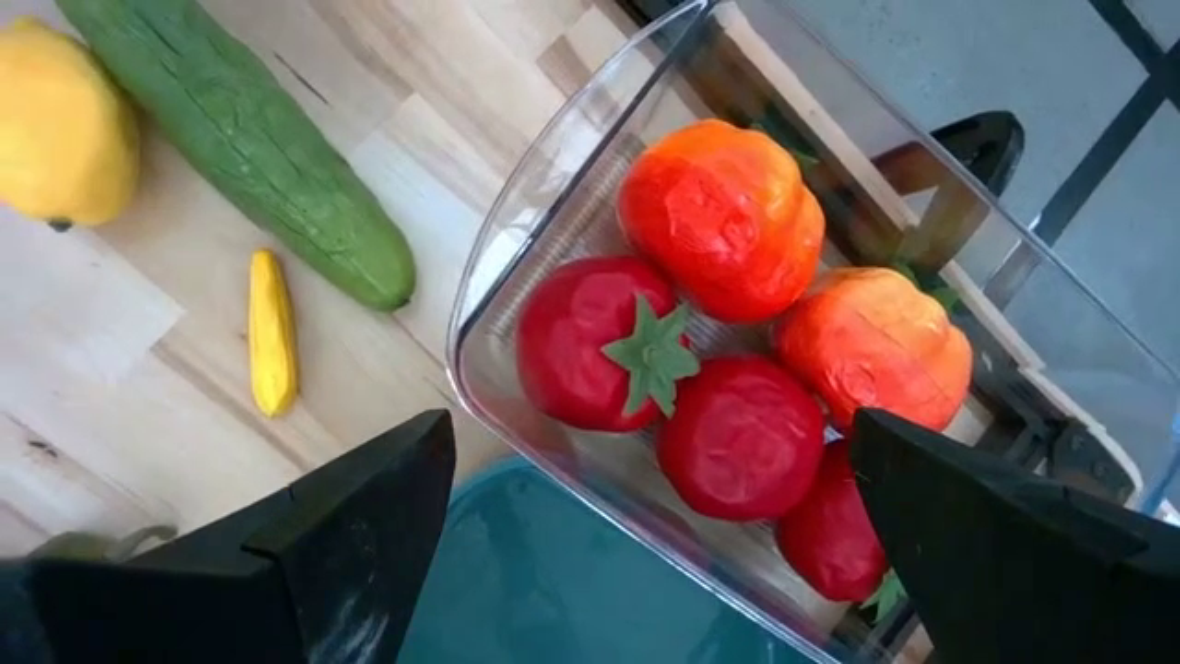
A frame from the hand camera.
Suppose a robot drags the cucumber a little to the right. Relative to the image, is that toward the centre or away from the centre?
toward the centre

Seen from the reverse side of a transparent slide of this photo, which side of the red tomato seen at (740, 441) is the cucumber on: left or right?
right

